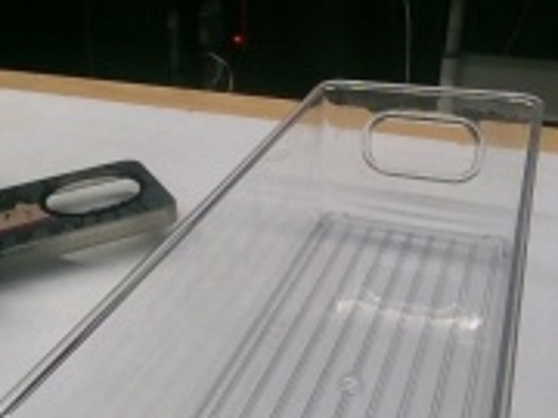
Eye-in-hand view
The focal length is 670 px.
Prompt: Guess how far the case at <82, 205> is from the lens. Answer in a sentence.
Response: Seen from the camera, the case at <82, 205> lies at a depth of 0.356 m.

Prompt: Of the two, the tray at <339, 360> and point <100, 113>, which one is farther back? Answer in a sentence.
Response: Between the tray at <339, 360> and point <100, 113>, the more distant from the lens is point <100, 113>.

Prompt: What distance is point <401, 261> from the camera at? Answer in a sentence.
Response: Along the camera's viewing axis, point <401, 261> is 0.322 m out.

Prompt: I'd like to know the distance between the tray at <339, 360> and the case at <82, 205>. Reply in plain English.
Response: Straight-line distance, the tray at <339, 360> to the case at <82, 205>: 0.171 m.

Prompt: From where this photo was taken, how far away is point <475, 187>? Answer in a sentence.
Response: The photo places point <475, 187> at a depth of 0.329 m.

